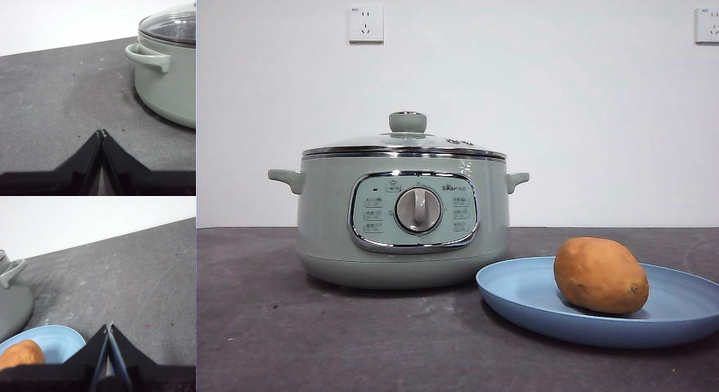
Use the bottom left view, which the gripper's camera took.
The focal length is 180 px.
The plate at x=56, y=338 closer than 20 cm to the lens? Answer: No
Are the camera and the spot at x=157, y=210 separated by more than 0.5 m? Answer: Yes
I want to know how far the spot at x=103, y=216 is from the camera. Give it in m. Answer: 0.698 m
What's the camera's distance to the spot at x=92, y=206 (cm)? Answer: 68.4 cm
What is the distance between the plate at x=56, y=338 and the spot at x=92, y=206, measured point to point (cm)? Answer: 54.2 cm
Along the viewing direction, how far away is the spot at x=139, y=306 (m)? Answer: 0.333 m
